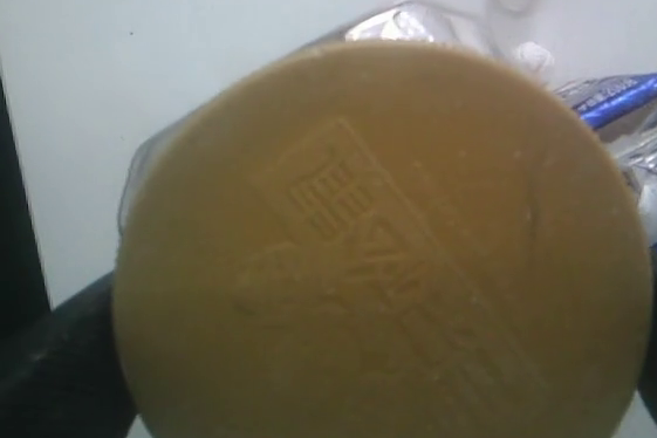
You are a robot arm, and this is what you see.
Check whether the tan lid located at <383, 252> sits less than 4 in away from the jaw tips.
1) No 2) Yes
2) Yes
